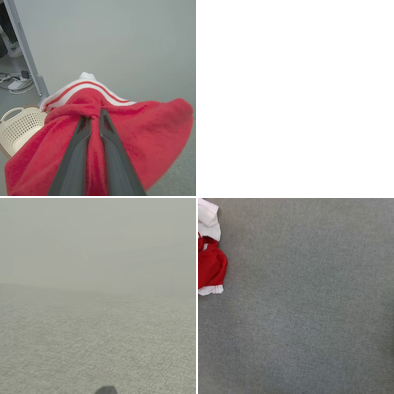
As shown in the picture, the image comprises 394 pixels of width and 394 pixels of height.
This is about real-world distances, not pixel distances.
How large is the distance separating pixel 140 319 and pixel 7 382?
0.108 meters

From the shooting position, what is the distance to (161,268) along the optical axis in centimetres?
66.6

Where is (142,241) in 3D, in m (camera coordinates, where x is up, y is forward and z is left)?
(0.112, 0.674, -0.094)

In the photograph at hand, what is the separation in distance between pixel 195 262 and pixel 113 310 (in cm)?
38.0

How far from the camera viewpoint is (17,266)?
0.964 metres

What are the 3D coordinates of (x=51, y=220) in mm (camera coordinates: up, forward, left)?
(169, 818, 101)

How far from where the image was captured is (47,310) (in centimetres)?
31.1

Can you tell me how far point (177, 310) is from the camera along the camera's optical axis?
0.838ft

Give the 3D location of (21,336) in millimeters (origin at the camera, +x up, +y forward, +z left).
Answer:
(-32, 255, 57)

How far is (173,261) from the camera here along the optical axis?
2.105 feet

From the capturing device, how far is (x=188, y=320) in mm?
231

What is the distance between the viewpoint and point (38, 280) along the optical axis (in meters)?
0.924

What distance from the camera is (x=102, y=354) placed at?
0.659ft

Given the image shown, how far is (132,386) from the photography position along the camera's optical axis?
0.521 ft

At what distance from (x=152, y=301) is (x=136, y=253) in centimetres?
41.6

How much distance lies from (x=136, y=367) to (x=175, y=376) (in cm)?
2.6
